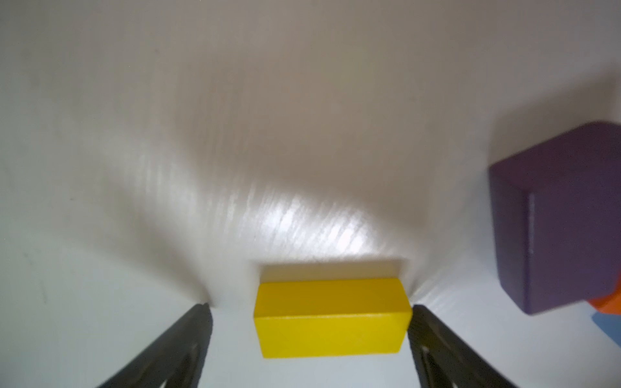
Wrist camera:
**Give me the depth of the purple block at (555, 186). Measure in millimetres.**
57 millimetres

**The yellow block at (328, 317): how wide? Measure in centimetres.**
3.0 centimetres

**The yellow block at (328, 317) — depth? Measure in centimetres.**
8.0 centimetres

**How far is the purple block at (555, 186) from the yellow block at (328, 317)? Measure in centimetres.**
7.7 centimetres

